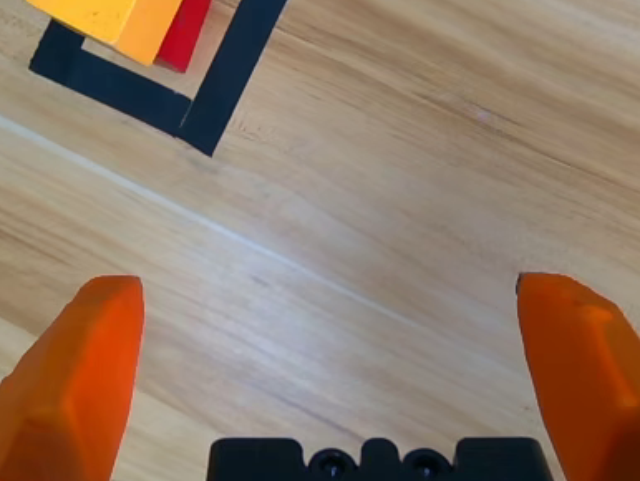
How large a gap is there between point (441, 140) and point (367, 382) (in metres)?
0.119

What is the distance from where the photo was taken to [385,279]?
30.8 centimetres

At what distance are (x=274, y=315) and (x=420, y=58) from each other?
5.45 inches

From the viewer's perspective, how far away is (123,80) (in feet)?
1.032

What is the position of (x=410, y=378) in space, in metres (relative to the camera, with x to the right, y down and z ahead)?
(0.043, 0.066, 0.309)

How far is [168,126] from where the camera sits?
0.314m

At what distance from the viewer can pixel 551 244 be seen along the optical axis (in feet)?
0.991

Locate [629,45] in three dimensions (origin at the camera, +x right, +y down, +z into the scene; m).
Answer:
(0.139, -0.087, 0.296)

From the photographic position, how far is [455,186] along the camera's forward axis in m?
0.304

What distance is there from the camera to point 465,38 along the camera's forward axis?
30.2 centimetres

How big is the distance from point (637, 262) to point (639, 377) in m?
0.216

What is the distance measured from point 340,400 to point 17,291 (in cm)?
17.1

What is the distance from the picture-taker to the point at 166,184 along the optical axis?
0.315 meters

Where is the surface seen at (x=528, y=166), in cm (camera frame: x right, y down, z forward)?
(9.5, -3.4, 30.2)

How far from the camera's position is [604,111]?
298 millimetres

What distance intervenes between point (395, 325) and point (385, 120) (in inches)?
3.80

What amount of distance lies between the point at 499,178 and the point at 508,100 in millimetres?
36

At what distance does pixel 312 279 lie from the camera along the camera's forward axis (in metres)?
0.311
